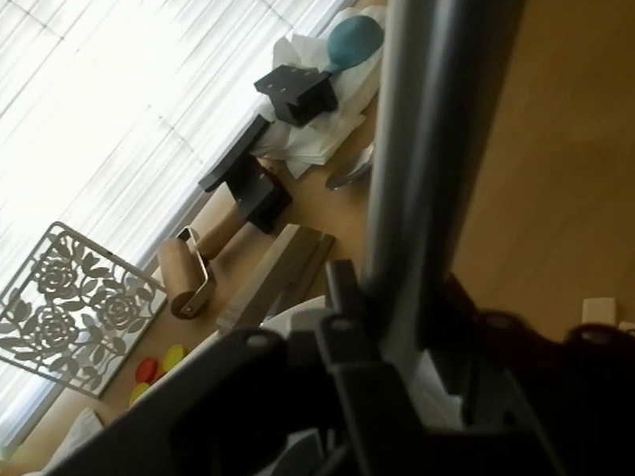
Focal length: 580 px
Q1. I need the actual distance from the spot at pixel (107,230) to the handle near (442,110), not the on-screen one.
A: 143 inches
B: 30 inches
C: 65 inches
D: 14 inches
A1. B: 30 inches

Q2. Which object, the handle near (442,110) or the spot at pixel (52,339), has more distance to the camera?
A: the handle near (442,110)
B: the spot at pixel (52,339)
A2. B: the spot at pixel (52,339)

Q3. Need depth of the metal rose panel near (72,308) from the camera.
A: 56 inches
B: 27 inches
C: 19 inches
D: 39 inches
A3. B: 27 inches

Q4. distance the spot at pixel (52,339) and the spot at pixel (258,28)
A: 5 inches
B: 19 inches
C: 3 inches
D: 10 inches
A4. B: 19 inches

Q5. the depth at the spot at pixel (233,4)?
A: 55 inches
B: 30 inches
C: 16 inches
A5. B: 30 inches

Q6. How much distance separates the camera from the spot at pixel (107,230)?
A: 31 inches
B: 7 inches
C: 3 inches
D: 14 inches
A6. A: 31 inches

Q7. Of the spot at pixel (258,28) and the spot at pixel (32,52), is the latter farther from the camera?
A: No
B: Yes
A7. A: No

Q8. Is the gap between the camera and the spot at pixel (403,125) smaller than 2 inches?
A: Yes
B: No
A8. B: No

